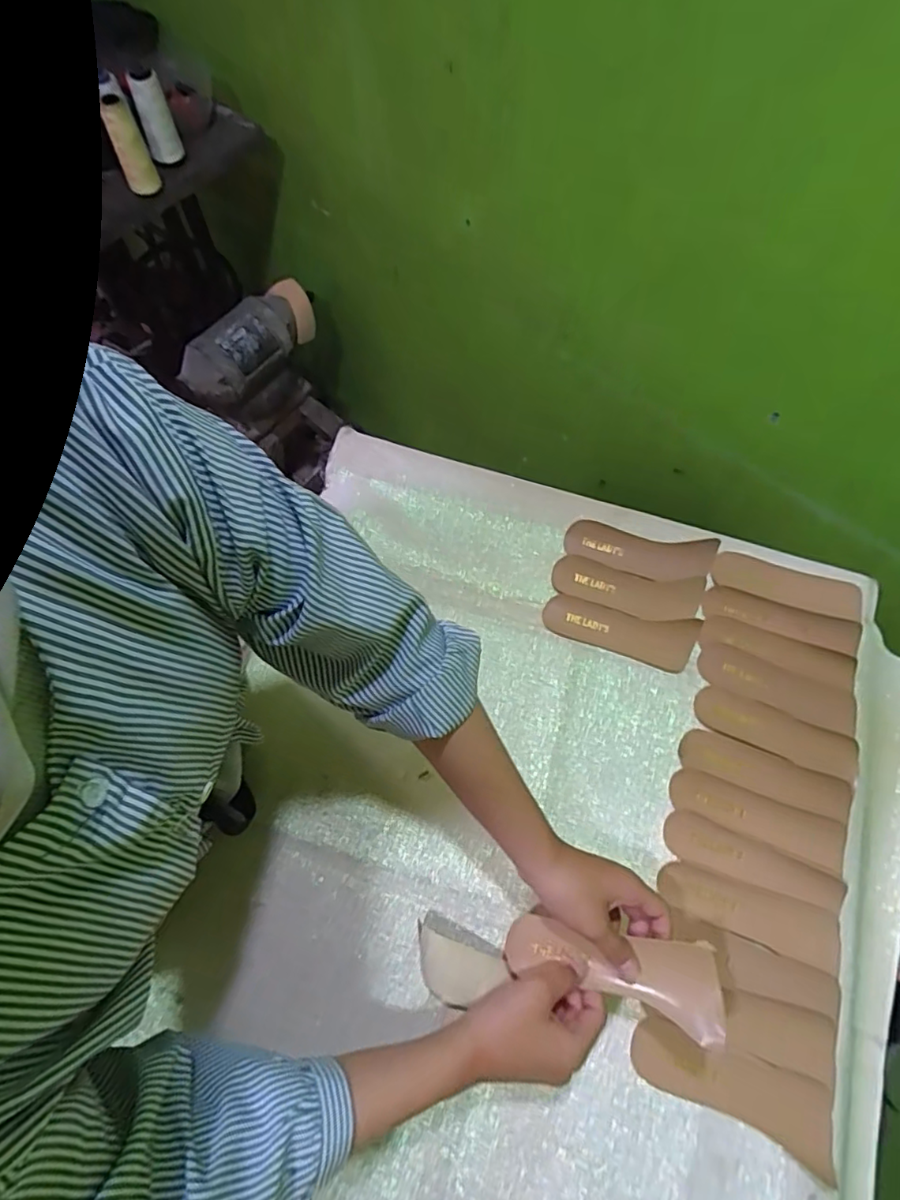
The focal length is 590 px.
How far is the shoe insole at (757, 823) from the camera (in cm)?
53.0
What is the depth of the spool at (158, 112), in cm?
85.9
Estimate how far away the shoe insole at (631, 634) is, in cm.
60.7
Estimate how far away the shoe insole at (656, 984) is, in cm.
43.5
